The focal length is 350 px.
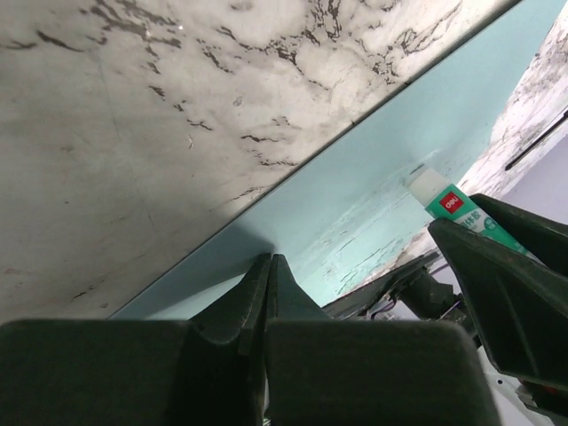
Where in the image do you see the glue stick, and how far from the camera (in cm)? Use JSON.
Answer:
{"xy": [453, 210], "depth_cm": 17.2}

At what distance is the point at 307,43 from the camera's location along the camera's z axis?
79mm

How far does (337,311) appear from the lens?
1.249ft

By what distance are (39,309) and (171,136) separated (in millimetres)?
56

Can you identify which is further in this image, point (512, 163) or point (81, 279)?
point (512, 163)

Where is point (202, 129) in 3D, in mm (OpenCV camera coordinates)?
(-19, -20, 78)

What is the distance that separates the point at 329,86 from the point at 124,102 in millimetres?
55

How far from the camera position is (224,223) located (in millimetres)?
111

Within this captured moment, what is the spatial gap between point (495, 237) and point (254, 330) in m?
0.14

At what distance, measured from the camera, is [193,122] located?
0.07 meters

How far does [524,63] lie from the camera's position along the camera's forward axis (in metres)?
0.18

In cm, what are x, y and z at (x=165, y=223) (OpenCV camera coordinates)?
(-3.2, 0.2, 9.3)

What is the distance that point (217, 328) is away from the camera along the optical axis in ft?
0.24

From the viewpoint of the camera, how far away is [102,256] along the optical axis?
8.6 centimetres

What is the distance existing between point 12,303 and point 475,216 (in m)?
0.18

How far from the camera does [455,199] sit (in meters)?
0.17

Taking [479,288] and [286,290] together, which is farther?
[479,288]

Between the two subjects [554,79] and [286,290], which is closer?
[286,290]
